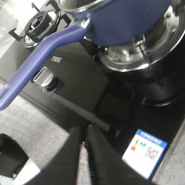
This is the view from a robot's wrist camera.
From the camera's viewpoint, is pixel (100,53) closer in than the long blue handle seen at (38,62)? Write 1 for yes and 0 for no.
0
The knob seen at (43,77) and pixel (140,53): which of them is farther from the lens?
The knob seen at (43,77) sits farther back.
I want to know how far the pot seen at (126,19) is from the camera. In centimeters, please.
Around 26.7 centimeters.
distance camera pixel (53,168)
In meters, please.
It's roughly 0.075 meters from the lens.
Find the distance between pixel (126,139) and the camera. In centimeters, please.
It's roughly 28.9 centimeters from the lens.
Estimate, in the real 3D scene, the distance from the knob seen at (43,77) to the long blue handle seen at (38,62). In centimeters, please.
About 19.6 centimeters, straight-line.
